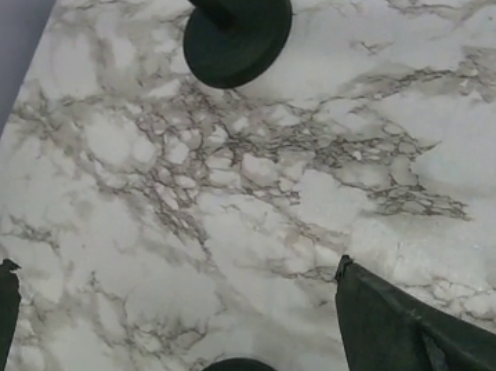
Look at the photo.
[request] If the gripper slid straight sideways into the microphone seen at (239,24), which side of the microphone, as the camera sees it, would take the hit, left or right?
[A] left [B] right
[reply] [A] left
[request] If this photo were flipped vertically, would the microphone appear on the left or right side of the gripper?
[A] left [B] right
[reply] [B] right
